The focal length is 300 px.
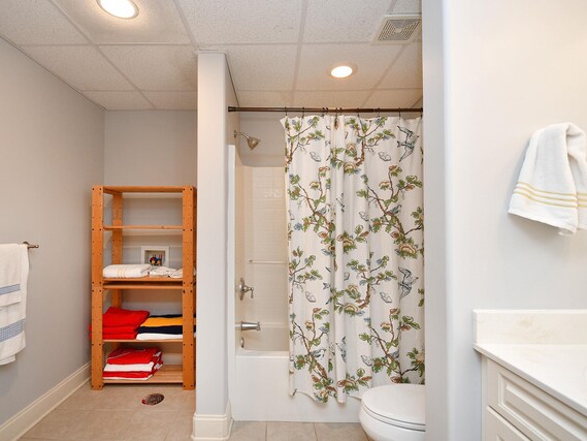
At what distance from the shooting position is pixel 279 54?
180 centimetres

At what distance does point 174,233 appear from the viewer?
259 centimetres

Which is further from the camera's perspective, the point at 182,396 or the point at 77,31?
the point at 182,396

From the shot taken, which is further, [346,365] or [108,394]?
[108,394]

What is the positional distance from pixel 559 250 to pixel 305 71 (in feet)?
5.53

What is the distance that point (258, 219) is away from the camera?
2780 mm

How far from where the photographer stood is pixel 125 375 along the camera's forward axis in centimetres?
224

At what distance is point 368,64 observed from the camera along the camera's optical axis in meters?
1.97

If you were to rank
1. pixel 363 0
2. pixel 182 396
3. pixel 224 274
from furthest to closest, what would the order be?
pixel 182 396 > pixel 224 274 > pixel 363 0

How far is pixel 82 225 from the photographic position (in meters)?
2.29

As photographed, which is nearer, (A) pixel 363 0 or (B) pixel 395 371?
(A) pixel 363 0

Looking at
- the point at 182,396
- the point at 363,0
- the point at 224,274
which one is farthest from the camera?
the point at 182,396

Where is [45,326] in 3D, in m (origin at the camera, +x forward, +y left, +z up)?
(1.91, 1.64, -0.70)

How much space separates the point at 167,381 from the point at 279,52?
2441mm

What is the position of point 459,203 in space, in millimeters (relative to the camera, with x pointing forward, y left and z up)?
(964, -520, 52)

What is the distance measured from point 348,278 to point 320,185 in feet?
1.96

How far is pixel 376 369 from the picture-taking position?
1847 millimetres

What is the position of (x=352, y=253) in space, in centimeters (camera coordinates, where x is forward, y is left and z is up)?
(186, -36, -20)

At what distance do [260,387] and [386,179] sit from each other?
1.53m

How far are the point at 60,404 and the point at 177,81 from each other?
239 centimetres

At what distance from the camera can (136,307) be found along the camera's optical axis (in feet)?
8.39

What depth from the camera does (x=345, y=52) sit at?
5.95 feet

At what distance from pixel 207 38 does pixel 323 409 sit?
7.51ft
